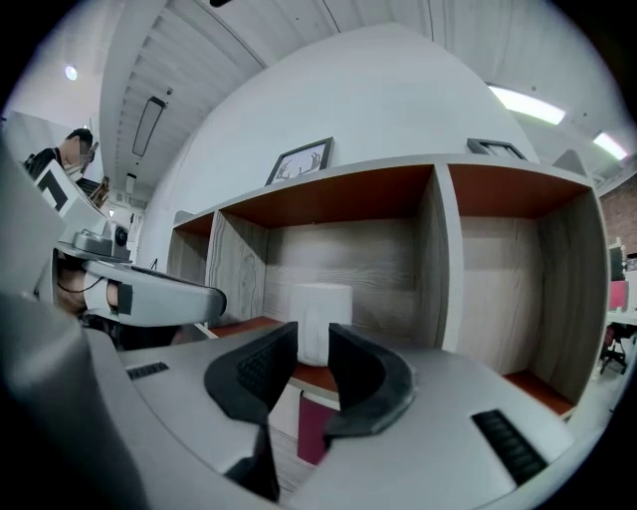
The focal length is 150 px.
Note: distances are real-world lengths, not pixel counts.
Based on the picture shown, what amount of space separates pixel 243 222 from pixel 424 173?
0.966 feet

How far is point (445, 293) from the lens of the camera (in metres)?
0.090

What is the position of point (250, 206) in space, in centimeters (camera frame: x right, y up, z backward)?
(-10.3, 6.9, -21.6)

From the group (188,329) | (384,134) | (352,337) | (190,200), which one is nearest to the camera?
(352,337)

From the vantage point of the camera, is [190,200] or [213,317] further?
[190,200]

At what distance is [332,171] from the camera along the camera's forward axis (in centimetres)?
13.7

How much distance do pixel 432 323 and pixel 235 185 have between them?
59.0cm

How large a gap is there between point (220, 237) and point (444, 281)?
0.988 feet

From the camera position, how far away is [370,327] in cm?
21.9

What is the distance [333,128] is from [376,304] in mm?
402

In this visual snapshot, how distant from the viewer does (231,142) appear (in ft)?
1.843

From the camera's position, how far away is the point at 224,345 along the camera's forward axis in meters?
0.061

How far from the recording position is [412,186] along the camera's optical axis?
0.135 meters

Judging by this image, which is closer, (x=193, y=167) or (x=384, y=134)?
(x=384, y=134)

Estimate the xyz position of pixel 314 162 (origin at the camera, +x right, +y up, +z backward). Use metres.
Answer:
(-0.006, 0.182, -0.283)

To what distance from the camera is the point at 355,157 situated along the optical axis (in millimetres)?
274

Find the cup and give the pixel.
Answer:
[320, 309]

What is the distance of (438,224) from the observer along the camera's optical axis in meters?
0.107
